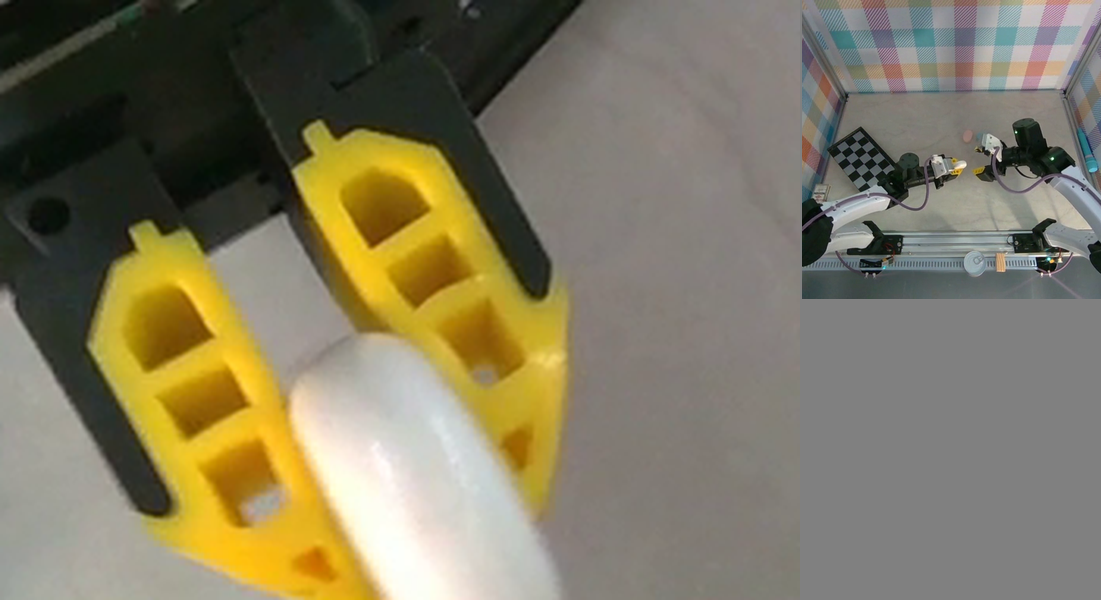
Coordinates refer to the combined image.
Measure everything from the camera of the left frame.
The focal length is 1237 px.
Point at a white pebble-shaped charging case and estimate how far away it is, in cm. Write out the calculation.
Location: (428, 506)
Edges: (355, 549), (507, 465)
Span in pixels = √((507 - 355)² + (549 - 465)²) = 174 px
Actual span ≈ 2.1 cm
Depth = focal length · actual span / span in pixels = 1237 · 2.1 / 174 = 14.9 cm
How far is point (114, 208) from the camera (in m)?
0.17
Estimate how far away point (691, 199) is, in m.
0.47
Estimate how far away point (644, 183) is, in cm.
47.9
